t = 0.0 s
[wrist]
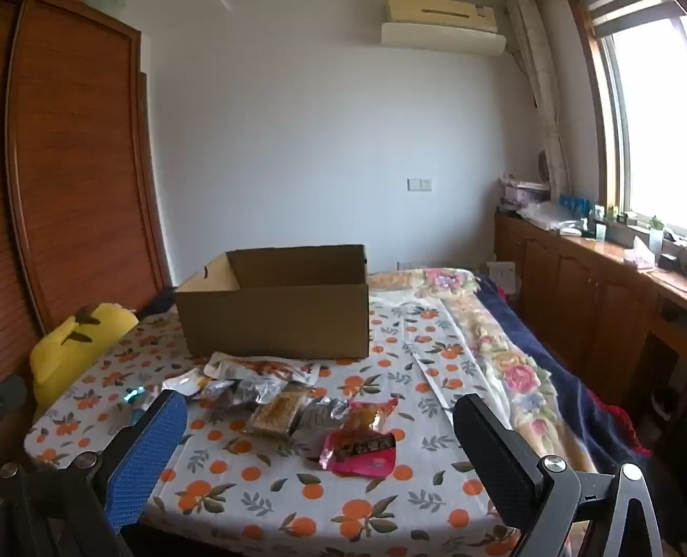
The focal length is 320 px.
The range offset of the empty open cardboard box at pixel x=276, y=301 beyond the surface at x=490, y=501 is nine inches.
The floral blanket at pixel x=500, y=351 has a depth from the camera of thirty-five inches.
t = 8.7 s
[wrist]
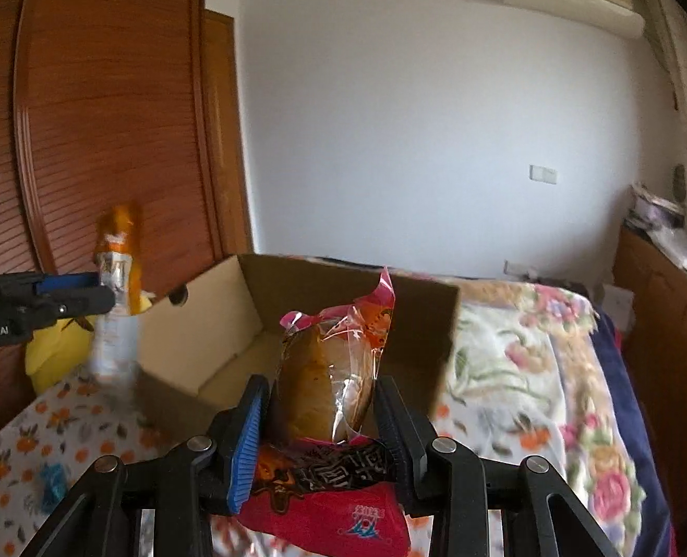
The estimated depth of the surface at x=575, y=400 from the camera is twenty-four inches.
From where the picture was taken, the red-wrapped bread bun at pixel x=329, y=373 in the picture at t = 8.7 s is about four inches away.
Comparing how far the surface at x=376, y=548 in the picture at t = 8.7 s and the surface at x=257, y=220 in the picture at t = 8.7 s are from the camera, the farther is the surface at x=257, y=220 in the picture at t = 8.7 s.
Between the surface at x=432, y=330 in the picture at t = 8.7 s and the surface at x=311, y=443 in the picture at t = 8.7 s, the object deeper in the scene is the surface at x=432, y=330 in the picture at t = 8.7 s.
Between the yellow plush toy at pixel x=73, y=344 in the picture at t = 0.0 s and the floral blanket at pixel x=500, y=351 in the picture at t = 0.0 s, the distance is forty-eight inches.
